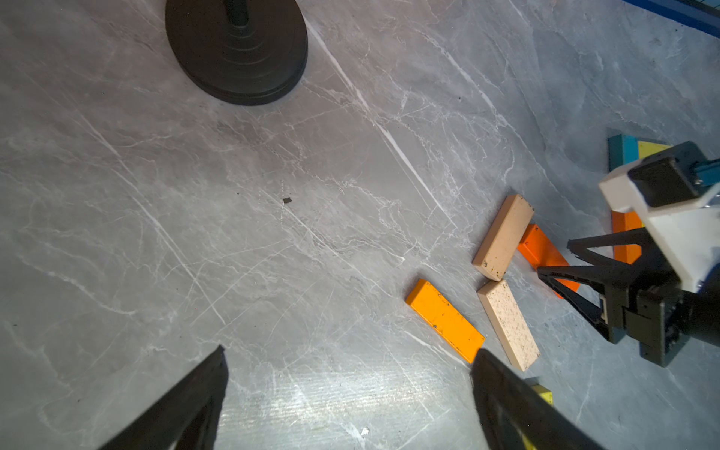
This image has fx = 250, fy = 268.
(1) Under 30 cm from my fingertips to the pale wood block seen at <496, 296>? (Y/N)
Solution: Y
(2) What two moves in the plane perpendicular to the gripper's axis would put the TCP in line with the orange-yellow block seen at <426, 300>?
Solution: 7.0 cm to the right, 8.2 cm down
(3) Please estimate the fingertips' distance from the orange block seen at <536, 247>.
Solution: 27.4 cm
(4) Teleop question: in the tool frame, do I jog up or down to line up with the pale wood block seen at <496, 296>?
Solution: down
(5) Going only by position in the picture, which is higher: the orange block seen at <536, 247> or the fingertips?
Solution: the orange block seen at <536, 247>
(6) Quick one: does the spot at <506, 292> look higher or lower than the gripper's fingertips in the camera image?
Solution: higher
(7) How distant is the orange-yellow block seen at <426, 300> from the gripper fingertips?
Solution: 16.0 cm
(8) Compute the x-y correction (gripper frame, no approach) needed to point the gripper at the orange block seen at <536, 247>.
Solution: 20.4 cm to the right, 6.2 cm down
